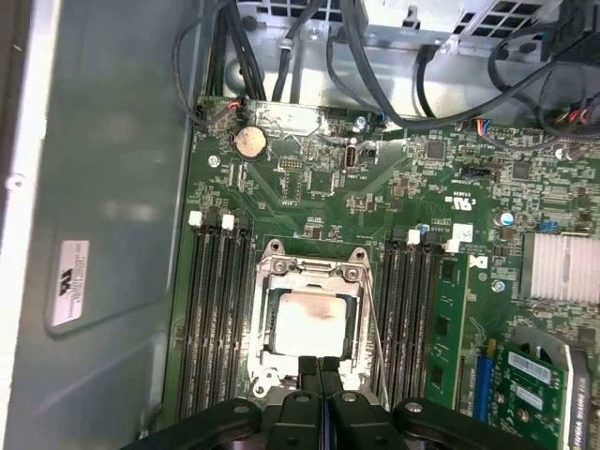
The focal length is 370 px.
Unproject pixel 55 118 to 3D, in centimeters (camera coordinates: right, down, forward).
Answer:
(-7.7, -3.5, 11.7)

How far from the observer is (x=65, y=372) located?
0.14 metres

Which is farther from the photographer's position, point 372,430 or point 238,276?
point 238,276

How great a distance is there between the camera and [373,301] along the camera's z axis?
0.24m

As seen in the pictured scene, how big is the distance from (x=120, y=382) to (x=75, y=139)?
12.4 cm

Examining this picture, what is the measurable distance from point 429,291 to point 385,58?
16.5 centimetres

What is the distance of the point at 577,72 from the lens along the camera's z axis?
0.805ft

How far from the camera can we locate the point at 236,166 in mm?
247

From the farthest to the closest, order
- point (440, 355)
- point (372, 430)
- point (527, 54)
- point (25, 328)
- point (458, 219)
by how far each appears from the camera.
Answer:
1. point (527, 54)
2. point (458, 219)
3. point (440, 355)
4. point (25, 328)
5. point (372, 430)

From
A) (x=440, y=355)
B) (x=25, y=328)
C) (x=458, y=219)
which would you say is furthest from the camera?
(x=458, y=219)

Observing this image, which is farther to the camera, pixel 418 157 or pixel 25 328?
pixel 418 157

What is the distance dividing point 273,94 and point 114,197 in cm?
14.3

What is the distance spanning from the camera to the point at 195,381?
0.24 metres

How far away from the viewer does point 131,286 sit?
7.35 inches

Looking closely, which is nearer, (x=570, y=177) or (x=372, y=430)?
(x=372, y=430)

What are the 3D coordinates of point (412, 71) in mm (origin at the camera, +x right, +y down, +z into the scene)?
(81, -112, 262)

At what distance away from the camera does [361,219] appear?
0.805ft

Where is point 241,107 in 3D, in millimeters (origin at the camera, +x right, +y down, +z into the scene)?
(-35, -77, 234)

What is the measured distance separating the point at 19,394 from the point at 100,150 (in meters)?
0.09

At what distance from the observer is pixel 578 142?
24.6 cm

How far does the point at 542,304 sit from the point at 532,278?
2.4 cm

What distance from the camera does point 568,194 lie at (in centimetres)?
24.5

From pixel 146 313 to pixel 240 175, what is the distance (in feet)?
0.34
